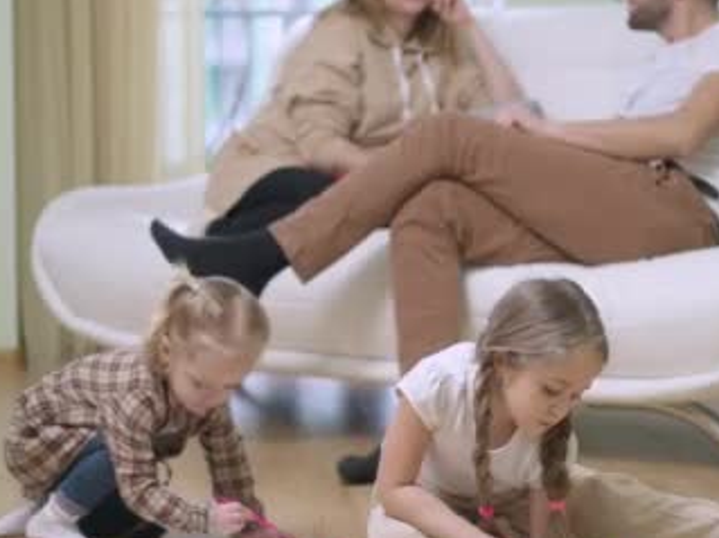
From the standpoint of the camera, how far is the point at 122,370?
279cm

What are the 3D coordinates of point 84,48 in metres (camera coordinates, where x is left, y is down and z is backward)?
(0.69, -0.56, -5.05)

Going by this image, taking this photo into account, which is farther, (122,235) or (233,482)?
(122,235)

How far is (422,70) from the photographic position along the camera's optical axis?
163 inches

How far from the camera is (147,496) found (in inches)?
105

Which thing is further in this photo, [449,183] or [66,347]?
[66,347]

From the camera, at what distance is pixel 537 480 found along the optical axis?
2.56 meters

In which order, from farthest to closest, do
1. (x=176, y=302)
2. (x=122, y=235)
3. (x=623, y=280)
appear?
(x=122, y=235) > (x=623, y=280) > (x=176, y=302)

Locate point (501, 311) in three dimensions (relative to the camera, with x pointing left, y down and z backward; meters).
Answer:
(-0.17, 0.05, -2.40)

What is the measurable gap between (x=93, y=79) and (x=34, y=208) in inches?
14.2

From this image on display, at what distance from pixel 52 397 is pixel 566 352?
86 centimetres

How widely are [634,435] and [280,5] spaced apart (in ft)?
6.60

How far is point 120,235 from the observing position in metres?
4.05

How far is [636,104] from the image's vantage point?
3761 millimetres

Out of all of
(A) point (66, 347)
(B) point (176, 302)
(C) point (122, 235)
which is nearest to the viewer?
(B) point (176, 302)

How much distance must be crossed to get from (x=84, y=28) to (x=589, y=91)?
1515mm

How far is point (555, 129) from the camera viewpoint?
363 centimetres

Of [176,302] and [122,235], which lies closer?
[176,302]

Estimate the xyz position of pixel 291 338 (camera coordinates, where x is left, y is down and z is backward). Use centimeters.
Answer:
(13, 13, -378)

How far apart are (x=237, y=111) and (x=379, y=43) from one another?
4.40 ft

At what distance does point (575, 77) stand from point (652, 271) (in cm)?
83

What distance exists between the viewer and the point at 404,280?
3454 millimetres

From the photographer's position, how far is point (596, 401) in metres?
3.45
